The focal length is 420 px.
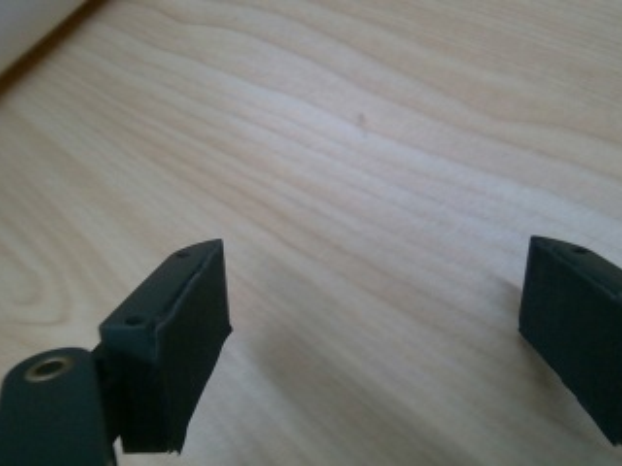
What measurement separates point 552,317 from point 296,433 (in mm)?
64

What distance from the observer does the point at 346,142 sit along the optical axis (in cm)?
13.4

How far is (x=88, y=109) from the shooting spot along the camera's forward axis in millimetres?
168

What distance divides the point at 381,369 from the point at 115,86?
0.147m

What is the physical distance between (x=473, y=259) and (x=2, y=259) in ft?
0.490

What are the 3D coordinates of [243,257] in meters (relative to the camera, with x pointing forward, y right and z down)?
(0.126, -0.019, 0.007)

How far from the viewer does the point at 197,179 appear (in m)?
0.142

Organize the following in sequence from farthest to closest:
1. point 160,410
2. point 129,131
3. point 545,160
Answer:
1. point 129,131
2. point 545,160
3. point 160,410

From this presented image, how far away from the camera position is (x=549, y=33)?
135mm

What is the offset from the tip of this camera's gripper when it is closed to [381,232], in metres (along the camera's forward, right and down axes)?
(0.007, 0.004, -0.007)

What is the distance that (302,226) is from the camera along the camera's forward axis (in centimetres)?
12.6

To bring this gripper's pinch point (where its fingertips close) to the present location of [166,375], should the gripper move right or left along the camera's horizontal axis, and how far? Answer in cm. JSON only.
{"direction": "left", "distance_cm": 3.8}

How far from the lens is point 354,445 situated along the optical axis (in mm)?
98

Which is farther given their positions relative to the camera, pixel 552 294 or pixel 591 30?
pixel 591 30

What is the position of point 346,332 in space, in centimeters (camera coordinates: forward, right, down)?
(11.0, 1.0, 2.6)

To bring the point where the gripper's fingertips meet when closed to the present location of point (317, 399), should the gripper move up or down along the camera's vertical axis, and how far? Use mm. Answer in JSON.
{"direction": "down", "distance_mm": 35}

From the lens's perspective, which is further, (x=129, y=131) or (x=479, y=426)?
(x=129, y=131)

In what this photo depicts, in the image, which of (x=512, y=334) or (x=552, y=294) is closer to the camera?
(x=552, y=294)

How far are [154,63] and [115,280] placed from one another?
0.091 metres

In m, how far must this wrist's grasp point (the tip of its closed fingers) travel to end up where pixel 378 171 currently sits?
0.030

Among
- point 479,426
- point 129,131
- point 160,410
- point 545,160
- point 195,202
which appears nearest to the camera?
point 160,410

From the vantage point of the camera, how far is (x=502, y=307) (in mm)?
103

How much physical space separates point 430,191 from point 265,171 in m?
0.052

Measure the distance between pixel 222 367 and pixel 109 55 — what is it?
141 mm

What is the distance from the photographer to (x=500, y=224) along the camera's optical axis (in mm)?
112

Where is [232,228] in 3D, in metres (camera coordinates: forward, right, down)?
(0.131, -0.024, -0.001)

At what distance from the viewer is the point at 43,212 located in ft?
0.494
